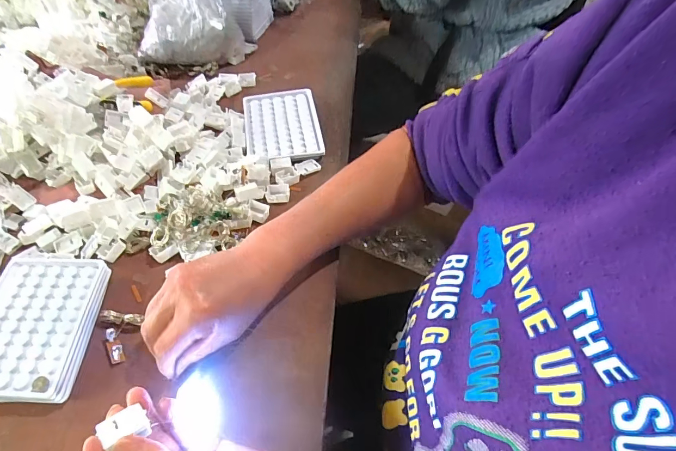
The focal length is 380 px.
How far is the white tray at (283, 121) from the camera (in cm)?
48.8
